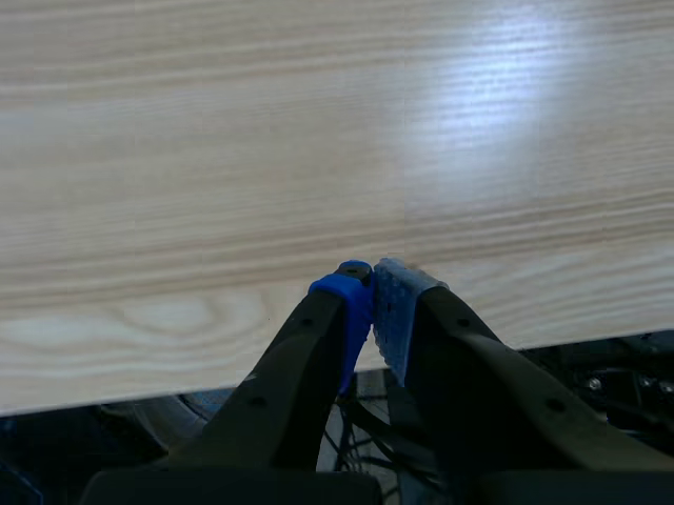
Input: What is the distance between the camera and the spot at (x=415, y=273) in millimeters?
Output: 114 mm
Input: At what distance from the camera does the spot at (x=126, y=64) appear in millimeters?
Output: 169 mm
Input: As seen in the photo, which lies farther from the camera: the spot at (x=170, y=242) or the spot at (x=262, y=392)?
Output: the spot at (x=170, y=242)
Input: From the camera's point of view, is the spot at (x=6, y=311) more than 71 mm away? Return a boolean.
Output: true
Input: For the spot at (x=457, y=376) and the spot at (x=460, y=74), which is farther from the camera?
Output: the spot at (x=460, y=74)
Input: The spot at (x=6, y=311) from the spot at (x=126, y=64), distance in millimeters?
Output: 109 mm
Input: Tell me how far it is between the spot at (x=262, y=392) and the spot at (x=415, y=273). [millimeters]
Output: 59 mm
